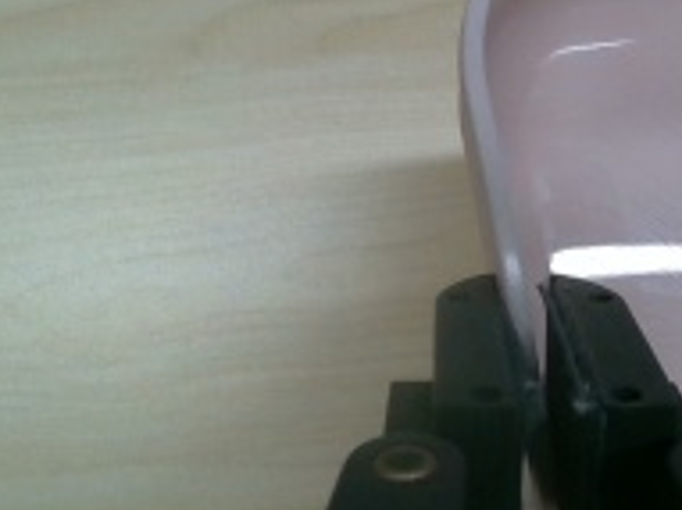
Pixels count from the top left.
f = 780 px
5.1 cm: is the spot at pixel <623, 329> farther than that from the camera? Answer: yes
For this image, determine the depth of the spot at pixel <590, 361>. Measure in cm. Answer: 8.3 cm
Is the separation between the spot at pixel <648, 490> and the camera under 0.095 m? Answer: yes
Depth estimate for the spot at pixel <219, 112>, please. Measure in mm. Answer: 211 mm
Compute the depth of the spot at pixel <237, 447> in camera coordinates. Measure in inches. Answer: 8.0 in
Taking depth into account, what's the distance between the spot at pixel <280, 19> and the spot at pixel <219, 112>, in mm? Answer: 30 mm
